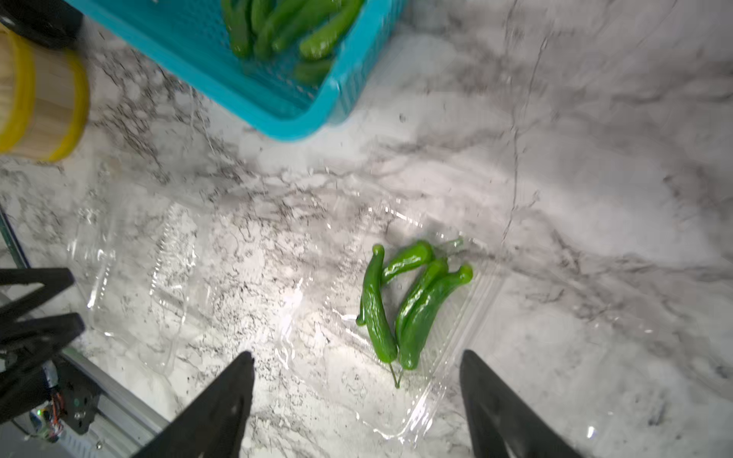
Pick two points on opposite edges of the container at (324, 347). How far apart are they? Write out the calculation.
Actual size ≈ 20.9 cm
Edge pixels: (330, 399), (426, 211)
Apparent size = sqrt((426 - 330)^2 + (399 - 211)^2) = 211 px
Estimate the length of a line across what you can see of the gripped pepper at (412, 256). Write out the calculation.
Actual size ≈ 5.0 cm
Edge pixels: (383, 272), (431, 247)
Apparent size = sqrt((431 - 383)^2 + (272 - 247)^2) = 54 px
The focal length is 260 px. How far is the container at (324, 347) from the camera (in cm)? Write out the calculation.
Distance from the camera = focal length * actual size / apparent size = 260 * 20.9 / 211 = 25.8 cm
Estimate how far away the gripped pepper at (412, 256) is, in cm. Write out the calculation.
Distance from the camera = focal length * actual size / apparent size = 260 * 5.0 / 54 = 24.1 cm
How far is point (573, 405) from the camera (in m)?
0.22
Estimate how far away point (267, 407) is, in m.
0.29
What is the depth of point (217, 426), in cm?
6.9
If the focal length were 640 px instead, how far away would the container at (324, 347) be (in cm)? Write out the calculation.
Distance from the camera = focal length * actual size / apparent size = 640 * 20.9 / 211 = 63.4 cm
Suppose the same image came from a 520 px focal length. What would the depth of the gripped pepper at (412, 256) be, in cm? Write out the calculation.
Distance from the camera = focal length * actual size / apparent size = 520 * 5.0 / 54 = 48.1 cm
